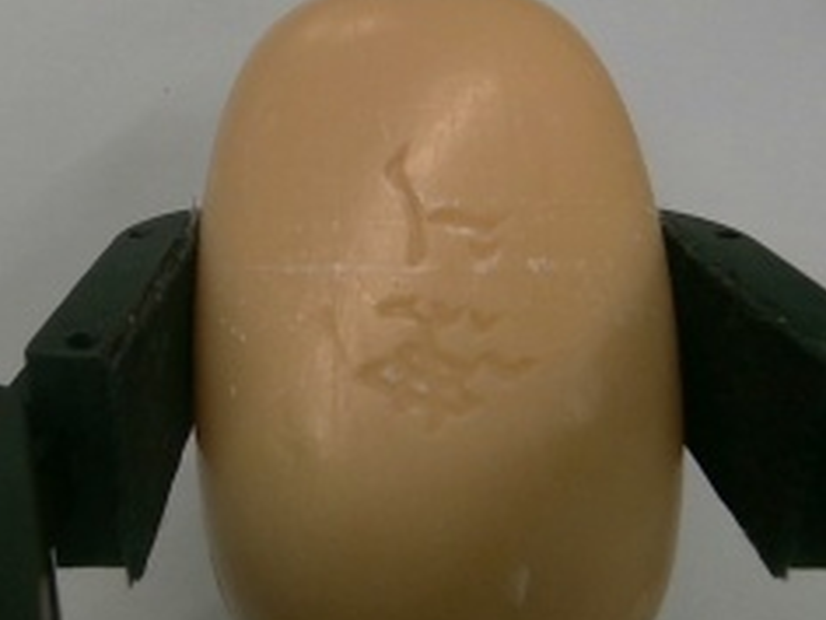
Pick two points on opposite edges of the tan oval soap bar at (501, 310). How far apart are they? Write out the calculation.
Real size ~ 5.1 cm
Edges: (201, 310), (670, 310)
Size in pixels = 670 - 201 = 469 px
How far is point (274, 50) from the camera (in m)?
0.090
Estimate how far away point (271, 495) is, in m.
0.074
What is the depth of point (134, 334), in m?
0.071
